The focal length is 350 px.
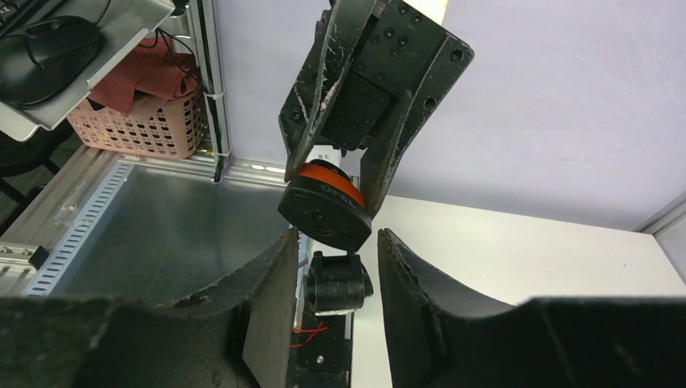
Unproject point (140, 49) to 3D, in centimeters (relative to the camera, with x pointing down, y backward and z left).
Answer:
(-24.7, -58.9, 34.1)

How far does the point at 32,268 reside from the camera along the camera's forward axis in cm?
54.3

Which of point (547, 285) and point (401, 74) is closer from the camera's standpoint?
point (401, 74)

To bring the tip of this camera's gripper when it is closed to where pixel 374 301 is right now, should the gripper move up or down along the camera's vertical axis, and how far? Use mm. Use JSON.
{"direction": "down", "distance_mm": 166}

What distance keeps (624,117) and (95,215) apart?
3.204 feet

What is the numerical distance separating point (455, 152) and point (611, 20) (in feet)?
1.039

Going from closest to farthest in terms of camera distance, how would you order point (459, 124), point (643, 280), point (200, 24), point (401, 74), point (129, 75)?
1. point (401, 74)
2. point (200, 24)
3. point (129, 75)
4. point (459, 124)
5. point (643, 280)

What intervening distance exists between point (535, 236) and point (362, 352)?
469 mm

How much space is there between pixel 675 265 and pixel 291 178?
977mm

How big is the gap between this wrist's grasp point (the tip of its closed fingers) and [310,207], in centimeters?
2.2

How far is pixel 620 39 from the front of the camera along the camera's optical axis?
1.746 ft

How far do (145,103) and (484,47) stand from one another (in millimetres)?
570

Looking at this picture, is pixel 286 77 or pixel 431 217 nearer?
pixel 286 77

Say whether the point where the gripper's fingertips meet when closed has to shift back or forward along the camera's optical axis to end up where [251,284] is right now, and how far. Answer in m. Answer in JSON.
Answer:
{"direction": "back", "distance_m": 0.063}

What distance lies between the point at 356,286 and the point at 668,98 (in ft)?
2.063

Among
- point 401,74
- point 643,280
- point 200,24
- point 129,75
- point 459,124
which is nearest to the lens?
point 401,74

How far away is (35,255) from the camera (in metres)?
0.540

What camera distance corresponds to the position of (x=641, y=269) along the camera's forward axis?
28.99 inches

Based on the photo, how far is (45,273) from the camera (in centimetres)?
54.5

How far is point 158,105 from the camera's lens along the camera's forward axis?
0.592m

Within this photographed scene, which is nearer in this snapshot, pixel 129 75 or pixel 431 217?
pixel 129 75

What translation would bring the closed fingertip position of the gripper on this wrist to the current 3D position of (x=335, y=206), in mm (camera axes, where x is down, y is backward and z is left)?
(-12, -13, 1)

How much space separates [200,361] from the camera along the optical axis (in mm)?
52

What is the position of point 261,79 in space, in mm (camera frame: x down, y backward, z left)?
(-209, -628, 143)

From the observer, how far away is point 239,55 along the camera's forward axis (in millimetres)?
597

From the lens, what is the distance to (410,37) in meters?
0.212

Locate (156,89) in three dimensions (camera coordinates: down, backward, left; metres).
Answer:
(-0.176, -0.576, 0.306)
